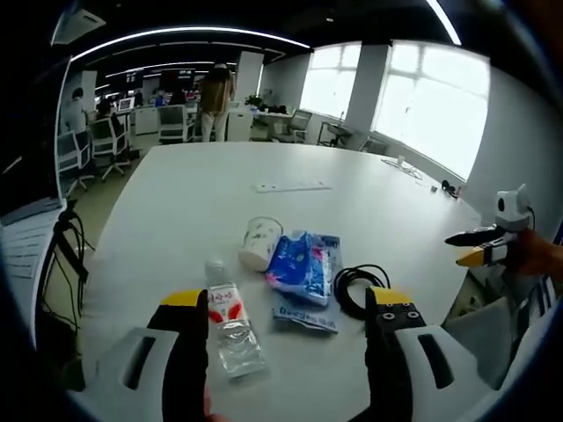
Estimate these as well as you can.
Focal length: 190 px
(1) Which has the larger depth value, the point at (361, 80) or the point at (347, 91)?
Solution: the point at (347, 91)
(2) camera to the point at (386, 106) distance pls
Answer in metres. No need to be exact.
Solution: 2.3 meters
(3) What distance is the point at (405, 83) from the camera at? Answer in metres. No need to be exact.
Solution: 1.9 meters
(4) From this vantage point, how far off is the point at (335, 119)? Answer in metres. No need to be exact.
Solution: 3.2 meters
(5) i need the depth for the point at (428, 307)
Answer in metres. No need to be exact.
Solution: 0.3 meters
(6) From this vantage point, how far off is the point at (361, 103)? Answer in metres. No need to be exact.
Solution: 2.6 meters
